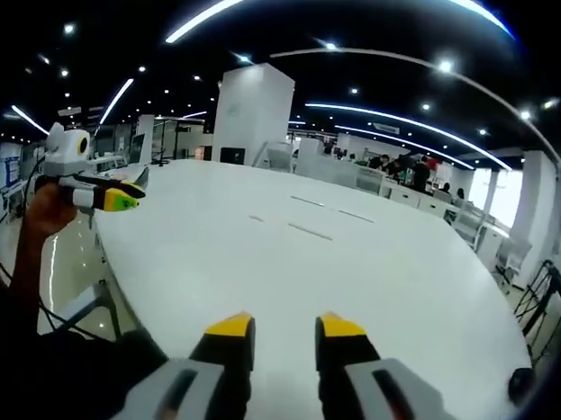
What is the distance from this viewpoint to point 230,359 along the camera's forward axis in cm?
5.8

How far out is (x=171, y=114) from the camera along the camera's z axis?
16.877ft

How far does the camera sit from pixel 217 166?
133.7 centimetres

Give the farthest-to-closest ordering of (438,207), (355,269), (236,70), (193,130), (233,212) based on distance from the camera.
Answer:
(193,130) > (236,70) > (438,207) > (233,212) > (355,269)

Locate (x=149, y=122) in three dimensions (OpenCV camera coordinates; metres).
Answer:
(-4.379, -3.061, 4.802)

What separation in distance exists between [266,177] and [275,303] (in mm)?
939

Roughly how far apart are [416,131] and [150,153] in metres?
8.876

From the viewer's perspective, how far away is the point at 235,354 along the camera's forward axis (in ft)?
0.203

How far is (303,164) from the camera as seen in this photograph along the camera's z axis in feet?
5.615

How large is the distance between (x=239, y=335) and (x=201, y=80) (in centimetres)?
494.5

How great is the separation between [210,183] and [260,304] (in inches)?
26.31

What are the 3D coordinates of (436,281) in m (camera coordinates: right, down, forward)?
(0.307, 0.134, 0.259)

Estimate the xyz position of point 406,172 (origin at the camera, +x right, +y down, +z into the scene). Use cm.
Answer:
(380.6, -123.2, 477.9)

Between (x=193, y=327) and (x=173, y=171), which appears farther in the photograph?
(x=173, y=171)

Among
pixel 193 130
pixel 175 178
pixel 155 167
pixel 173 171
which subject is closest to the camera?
pixel 175 178

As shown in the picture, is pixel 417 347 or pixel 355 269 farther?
pixel 355 269

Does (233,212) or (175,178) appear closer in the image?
(233,212)

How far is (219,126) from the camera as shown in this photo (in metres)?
3.123

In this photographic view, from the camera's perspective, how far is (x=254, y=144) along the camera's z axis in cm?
292.8

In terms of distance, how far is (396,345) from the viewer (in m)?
0.140

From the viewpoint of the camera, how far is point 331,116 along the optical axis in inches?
214.36

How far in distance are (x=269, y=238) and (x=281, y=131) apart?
346.0cm

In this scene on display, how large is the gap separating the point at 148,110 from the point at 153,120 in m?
0.443
